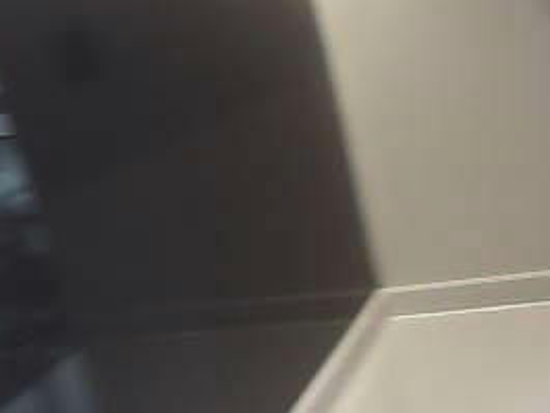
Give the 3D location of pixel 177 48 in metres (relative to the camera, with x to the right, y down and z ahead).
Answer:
(-0.105, -0.174, 1.088)

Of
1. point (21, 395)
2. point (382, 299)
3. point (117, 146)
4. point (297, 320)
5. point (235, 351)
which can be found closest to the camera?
point (21, 395)

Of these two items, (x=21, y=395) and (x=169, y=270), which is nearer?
(x=21, y=395)

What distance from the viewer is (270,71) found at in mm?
1304

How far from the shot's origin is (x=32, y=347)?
815 millimetres

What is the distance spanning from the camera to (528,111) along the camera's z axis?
1.373 meters

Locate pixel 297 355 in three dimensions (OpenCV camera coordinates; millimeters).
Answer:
(29, 199, 1256)

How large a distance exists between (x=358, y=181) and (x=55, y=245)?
72.6cm

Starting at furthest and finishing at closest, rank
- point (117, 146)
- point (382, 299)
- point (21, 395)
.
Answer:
point (382, 299), point (117, 146), point (21, 395)

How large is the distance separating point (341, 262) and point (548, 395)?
39.6 cm

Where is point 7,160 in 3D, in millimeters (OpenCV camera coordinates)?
(-214, -36, 818)

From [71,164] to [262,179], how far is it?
0.377 m

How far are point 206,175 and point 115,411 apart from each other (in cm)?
31.4

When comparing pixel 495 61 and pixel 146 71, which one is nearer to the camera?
pixel 146 71

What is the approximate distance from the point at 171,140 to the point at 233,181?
0.131 m

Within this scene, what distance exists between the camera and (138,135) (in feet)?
3.266

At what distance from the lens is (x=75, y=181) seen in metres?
0.896

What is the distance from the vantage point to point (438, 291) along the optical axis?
1.511 meters

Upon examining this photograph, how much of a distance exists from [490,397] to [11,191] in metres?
0.682

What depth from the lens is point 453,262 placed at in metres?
1.492

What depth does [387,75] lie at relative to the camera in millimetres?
1436

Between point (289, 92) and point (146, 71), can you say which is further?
point (289, 92)

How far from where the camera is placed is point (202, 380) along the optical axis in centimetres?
104.0
